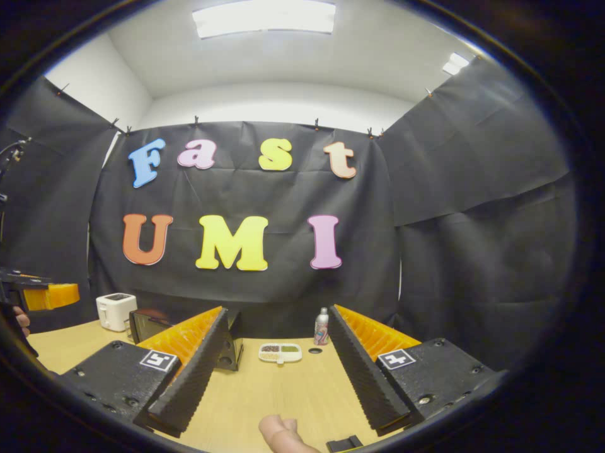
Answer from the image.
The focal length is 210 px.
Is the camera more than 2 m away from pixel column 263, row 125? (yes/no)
No
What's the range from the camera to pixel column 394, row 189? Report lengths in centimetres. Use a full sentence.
The distance between the lens and pixel column 394, row 189 is 112.3 cm.
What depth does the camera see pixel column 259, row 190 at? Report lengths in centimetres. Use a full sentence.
Seen from the camera, pixel column 259, row 190 lies at a depth of 104.0 cm.
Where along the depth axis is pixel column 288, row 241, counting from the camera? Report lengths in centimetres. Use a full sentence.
The estimated depth of pixel column 288, row 241 from the camera is 100.0 cm.
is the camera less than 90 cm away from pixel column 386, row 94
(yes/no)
No
